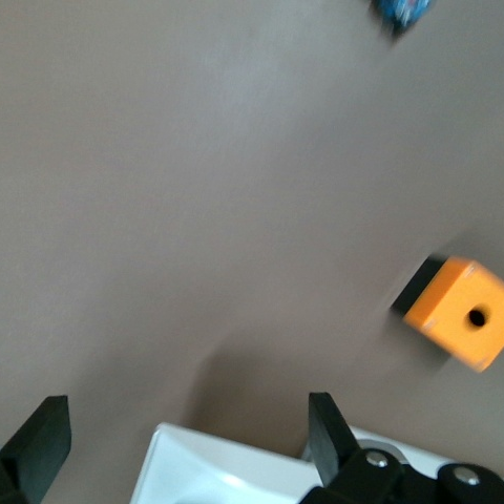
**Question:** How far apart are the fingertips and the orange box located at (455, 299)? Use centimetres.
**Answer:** 30.4 centimeters

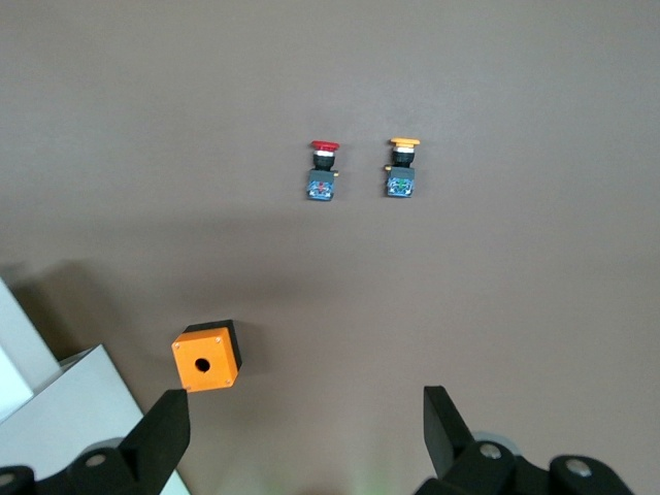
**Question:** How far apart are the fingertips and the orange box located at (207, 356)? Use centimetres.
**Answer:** 43.1 centimeters

